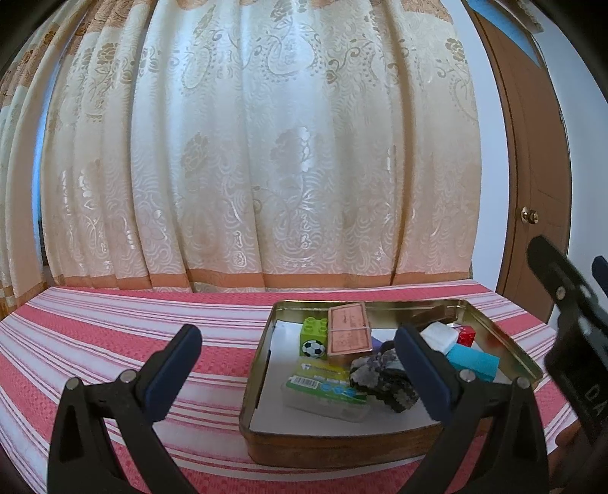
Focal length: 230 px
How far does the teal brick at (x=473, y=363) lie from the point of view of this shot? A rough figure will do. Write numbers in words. Seven inches.
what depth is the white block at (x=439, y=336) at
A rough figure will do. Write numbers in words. Eight inches.
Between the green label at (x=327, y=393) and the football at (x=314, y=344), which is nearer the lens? The green label.
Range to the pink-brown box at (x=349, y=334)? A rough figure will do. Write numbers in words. Eight inches.
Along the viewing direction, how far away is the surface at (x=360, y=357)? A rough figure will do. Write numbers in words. Eight inches.
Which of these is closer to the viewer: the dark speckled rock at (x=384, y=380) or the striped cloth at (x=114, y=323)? The dark speckled rock.
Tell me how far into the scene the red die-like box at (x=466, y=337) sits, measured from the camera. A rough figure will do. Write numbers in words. Nine inches.
